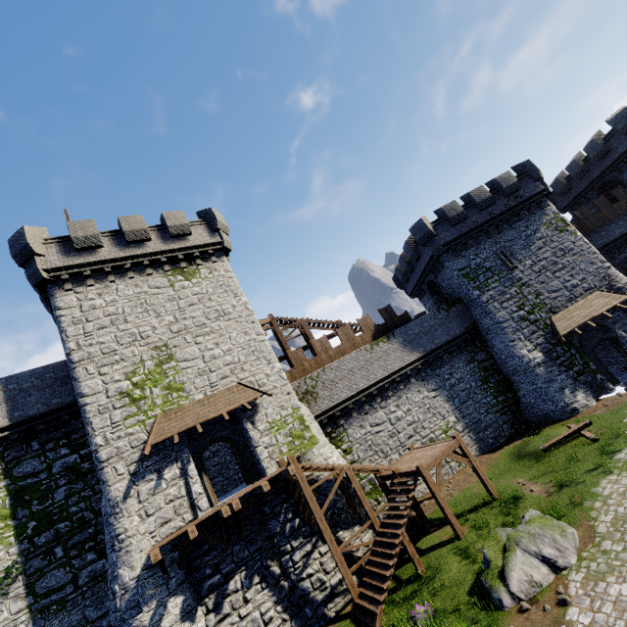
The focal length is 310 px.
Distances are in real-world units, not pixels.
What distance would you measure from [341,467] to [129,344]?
41.3ft

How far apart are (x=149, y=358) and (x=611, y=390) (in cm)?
2863

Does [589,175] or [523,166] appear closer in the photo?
[523,166]

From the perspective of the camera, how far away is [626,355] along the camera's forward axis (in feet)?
71.7

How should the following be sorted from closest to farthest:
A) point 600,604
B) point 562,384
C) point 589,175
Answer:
point 600,604
point 562,384
point 589,175

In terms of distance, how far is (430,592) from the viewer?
38.7 ft

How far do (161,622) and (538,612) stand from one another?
12644 millimetres

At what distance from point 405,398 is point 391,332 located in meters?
4.78

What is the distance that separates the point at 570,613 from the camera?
27.3 feet

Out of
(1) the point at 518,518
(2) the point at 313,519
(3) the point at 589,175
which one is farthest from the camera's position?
(3) the point at 589,175

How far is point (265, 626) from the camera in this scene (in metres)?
12.9

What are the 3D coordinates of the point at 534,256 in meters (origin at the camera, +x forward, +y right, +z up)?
(24.00, 16.91, 4.39)

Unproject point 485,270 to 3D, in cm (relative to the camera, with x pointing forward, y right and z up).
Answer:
(2403, 1318, 327)

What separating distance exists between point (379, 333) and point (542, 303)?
11.9m

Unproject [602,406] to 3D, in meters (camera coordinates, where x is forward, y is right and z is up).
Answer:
(19.23, 17.76, -5.68)

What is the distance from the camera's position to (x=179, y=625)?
38.9 ft

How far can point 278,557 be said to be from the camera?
47.1 feet

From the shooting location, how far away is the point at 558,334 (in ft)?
70.1

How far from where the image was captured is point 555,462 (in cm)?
1598

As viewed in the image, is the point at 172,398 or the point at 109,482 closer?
the point at 109,482

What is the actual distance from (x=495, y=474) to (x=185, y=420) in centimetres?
1746

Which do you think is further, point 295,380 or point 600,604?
point 295,380

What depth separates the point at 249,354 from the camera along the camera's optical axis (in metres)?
18.6
